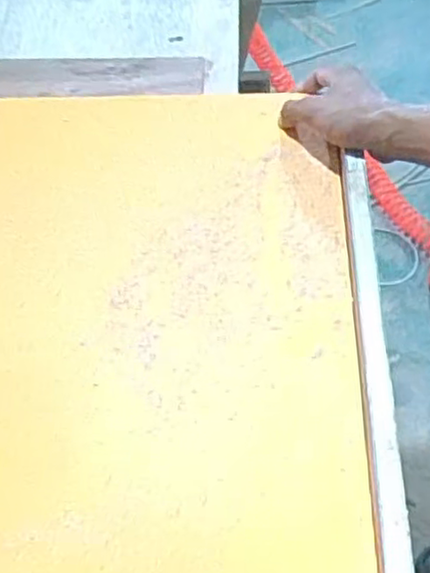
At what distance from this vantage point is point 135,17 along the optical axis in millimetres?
769

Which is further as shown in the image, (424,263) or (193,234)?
(424,263)

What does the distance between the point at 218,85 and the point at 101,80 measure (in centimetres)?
12.5

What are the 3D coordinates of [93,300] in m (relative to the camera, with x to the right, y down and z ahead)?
(-0.096, 0.010, 0.555)

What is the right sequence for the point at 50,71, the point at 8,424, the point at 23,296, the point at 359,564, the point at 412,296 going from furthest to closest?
the point at 412,296, the point at 50,71, the point at 23,296, the point at 8,424, the point at 359,564

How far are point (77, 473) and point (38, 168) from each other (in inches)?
10.89

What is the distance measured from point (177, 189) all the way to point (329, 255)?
0.15 m

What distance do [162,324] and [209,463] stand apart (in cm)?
11.3

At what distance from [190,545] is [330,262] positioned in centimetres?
23.2

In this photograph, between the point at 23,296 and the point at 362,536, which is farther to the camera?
the point at 23,296

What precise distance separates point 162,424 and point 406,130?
0.941 feet

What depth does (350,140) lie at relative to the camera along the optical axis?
55.0 cm

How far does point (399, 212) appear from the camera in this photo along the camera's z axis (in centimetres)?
149.9

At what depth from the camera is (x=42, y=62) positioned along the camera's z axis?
2.422 feet

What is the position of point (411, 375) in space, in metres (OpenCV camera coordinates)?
(0.396, 0.179, 1.352)

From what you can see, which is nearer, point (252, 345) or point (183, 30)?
point (252, 345)

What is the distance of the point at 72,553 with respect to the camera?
46.7 cm

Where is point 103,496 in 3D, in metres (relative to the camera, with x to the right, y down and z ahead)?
(-0.073, 0.139, 0.482)

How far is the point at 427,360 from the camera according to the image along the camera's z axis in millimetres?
1362

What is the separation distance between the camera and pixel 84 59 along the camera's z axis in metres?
0.74

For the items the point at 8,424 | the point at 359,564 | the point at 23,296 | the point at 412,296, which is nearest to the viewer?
the point at 359,564

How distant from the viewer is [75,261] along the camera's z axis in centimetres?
57.5

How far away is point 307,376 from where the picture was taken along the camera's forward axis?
50.5cm
